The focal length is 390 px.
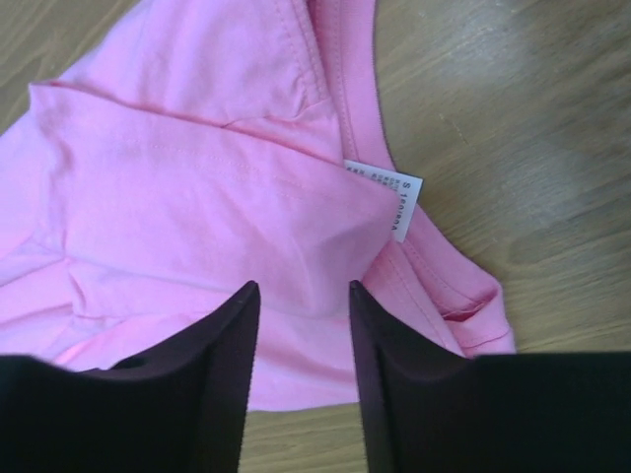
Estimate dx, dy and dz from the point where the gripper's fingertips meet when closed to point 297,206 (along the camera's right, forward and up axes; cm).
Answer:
(-0.4, 3.7, 3.5)

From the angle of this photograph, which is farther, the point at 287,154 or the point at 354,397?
the point at 354,397

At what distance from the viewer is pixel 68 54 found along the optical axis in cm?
21.3

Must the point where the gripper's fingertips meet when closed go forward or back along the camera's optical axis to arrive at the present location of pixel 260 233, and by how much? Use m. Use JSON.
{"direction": "forward", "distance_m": 0.043}

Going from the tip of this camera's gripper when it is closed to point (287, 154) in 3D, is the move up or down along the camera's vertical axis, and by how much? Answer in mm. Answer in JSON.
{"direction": "up", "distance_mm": 58}

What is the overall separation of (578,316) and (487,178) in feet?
0.241

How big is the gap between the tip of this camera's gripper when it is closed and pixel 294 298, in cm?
4.3

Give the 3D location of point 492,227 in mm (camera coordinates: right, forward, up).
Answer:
(76, 168, 5)

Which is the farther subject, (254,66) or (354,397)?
(354,397)

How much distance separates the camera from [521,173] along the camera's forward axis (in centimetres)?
15.8

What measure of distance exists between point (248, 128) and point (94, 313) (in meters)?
0.162

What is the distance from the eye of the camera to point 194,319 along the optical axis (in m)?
0.237

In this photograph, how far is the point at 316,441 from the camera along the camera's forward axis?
245 mm

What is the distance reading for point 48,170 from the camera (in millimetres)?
225

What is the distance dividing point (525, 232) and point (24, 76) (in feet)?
0.942

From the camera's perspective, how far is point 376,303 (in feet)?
0.384

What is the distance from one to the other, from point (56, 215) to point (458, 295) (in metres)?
0.238

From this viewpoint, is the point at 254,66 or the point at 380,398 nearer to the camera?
the point at 380,398

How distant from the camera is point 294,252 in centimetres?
18.4

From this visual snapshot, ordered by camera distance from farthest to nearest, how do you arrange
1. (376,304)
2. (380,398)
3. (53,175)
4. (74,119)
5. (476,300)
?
(53,175) → (74,119) → (476,300) → (376,304) → (380,398)

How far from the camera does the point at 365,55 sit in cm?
16.2

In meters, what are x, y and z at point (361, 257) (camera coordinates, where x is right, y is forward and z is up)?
(0.020, 0.179, -0.009)

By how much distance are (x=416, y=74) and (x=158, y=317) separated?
205 millimetres

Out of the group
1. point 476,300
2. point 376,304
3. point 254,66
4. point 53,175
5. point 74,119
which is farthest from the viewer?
point 53,175

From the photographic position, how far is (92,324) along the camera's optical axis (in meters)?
0.246

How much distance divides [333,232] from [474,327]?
0.077 meters

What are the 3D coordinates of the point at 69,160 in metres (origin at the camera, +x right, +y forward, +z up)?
(-0.140, 0.216, 0.044)
